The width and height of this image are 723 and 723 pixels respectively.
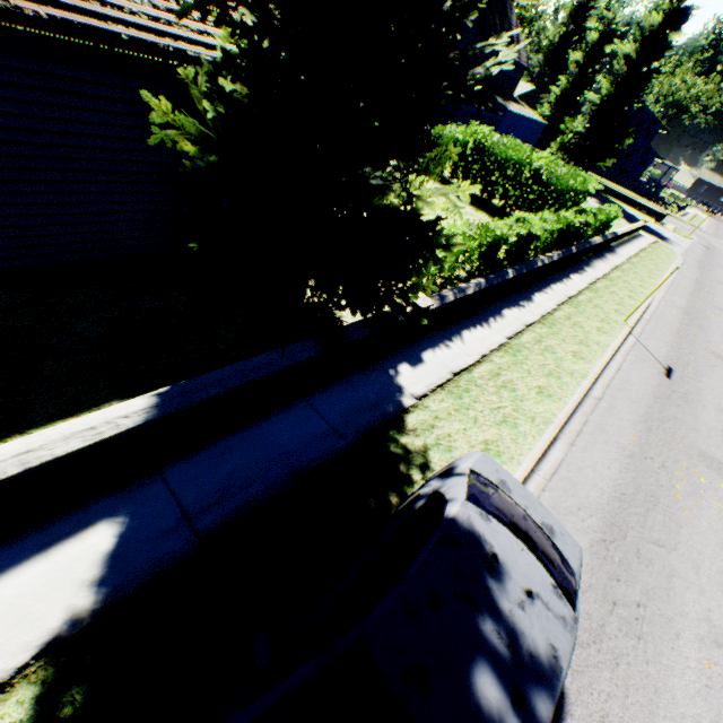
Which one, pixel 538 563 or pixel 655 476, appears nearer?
pixel 538 563

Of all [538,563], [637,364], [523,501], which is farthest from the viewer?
[637,364]

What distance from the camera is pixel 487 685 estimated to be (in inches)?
96.9

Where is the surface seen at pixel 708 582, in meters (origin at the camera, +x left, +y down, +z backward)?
(-5.59, 3.56, -5.82)

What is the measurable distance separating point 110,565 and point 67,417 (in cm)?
202

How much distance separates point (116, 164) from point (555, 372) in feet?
31.9

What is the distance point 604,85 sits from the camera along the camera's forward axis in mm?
34938

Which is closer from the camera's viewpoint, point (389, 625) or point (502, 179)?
point (389, 625)

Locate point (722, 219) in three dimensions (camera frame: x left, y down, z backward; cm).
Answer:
(-7363, -2892, -7375)

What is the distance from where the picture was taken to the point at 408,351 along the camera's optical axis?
7.54 metres

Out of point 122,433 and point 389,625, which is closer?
point 389,625

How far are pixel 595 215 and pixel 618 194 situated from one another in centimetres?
3011

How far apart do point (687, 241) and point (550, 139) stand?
1221 inches

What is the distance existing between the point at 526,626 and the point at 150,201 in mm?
7885

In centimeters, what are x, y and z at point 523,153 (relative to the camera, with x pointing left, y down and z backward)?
(-779, -1002, -1738)

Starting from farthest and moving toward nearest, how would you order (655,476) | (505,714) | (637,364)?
1. (637,364)
2. (655,476)
3. (505,714)

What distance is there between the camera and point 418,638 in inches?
99.0

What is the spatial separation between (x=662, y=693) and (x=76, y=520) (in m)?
7.03

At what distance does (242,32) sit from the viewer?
12.5 ft

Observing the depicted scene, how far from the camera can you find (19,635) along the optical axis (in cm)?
301

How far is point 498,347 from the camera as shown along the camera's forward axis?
8836mm

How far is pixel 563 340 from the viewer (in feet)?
33.5

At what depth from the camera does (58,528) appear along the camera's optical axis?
3.60 metres
